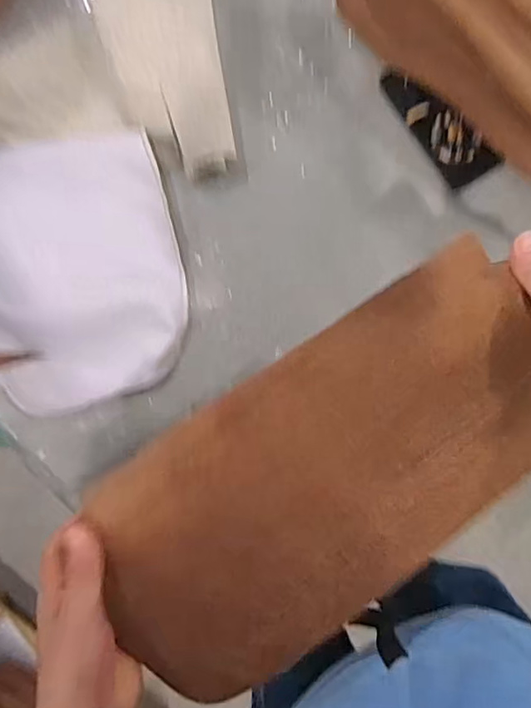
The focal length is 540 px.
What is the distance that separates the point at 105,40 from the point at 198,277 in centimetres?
26.4

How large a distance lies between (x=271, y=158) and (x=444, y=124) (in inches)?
8.02

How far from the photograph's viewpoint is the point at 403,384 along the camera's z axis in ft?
1.414

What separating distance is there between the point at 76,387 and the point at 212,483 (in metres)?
0.283

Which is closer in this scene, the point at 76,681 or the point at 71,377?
the point at 76,681

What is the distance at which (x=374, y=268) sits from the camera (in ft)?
1.992

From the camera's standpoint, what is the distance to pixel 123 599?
40.1 centimetres

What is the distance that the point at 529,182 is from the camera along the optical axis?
1.966 ft

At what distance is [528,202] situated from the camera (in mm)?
597

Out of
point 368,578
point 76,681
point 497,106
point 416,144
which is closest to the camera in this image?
point 76,681

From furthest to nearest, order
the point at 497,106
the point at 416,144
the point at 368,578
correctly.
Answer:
the point at 416,144 > the point at 497,106 > the point at 368,578

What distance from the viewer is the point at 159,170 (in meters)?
0.643

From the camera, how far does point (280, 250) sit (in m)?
0.633

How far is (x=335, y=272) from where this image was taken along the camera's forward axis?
2.013ft

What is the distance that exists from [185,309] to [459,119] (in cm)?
38.3

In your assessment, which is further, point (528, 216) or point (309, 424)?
point (528, 216)

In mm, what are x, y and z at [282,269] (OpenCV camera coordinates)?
(22, -96, 629)

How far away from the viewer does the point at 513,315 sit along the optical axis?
429 mm

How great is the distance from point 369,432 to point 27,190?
451mm

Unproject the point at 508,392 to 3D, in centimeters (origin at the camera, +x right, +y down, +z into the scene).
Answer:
(21.0, 3.3, 44.3)

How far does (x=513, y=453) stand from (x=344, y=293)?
0.255 metres

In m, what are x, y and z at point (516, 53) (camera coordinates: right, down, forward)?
(0.256, -0.305, 0.536)

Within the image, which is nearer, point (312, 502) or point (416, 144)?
point (312, 502)
